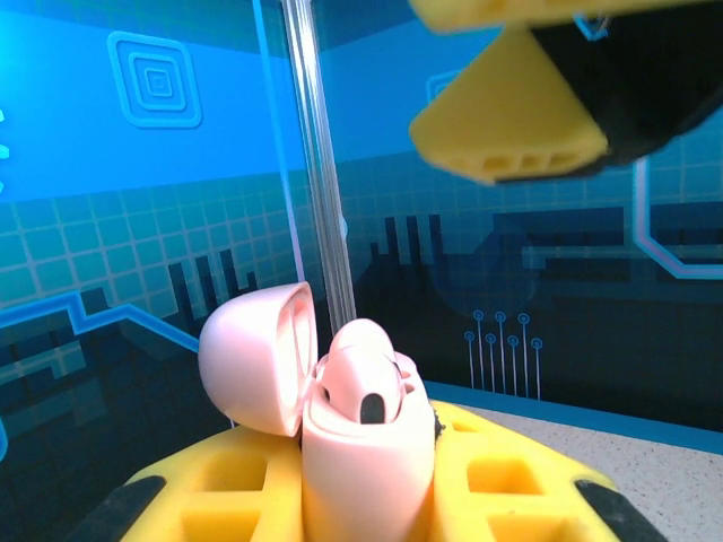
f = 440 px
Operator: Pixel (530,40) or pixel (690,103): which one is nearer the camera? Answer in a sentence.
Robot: Of pixel (530,40) and pixel (690,103), the one in front from the camera's view is pixel (690,103).
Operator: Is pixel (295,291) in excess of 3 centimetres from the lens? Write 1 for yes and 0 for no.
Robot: 1
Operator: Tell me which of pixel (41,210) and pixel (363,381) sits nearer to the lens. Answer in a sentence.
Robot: Checking pixel (41,210) against pixel (363,381), the one with less depth is pixel (363,381).
